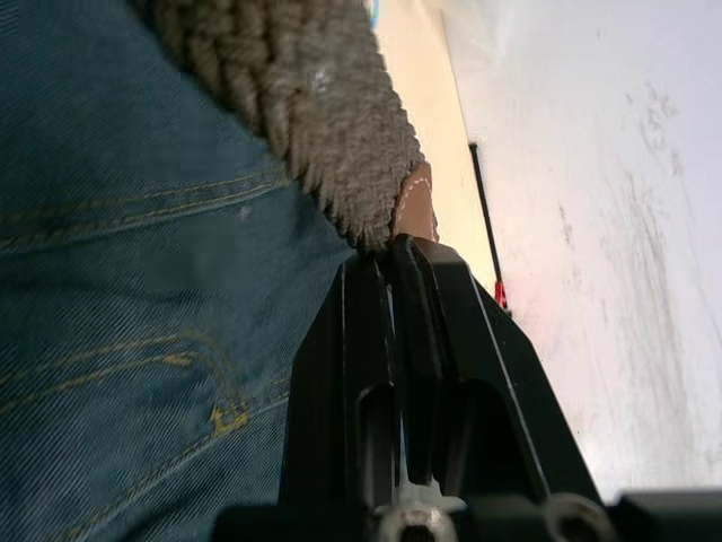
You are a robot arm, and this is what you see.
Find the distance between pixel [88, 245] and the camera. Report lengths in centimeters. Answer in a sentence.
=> It's 11.7 cm away.
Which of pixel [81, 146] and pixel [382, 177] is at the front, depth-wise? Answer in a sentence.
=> That would be pixel [382, 177].
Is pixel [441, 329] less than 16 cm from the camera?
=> Yes.
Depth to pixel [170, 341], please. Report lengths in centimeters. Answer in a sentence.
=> It's 13.2 cm away.
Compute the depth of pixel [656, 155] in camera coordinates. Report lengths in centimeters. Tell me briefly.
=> About 50.2 cm.
